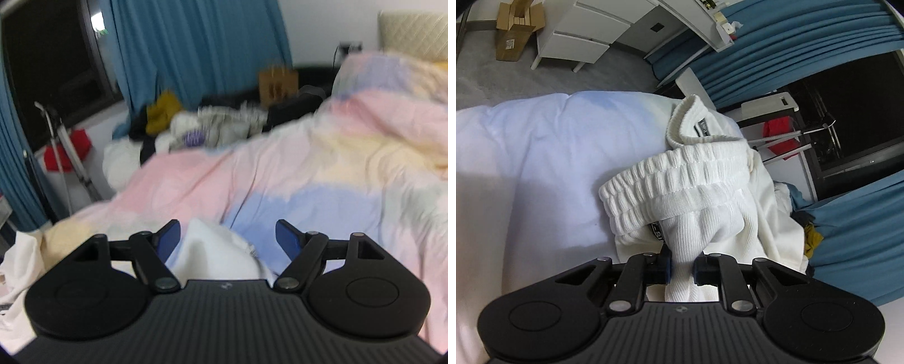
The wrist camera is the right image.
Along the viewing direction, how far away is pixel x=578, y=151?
roughly 19 cm
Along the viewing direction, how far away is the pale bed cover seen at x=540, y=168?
roughly 15 cm
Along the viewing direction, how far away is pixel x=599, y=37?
roughly 82 cm
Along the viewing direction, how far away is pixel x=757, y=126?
roughly 157 cm
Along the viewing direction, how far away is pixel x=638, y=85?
roughly 158 cm
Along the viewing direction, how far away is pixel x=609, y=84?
roughly 130 cm
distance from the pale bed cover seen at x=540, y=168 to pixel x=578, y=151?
roughly 5 cm
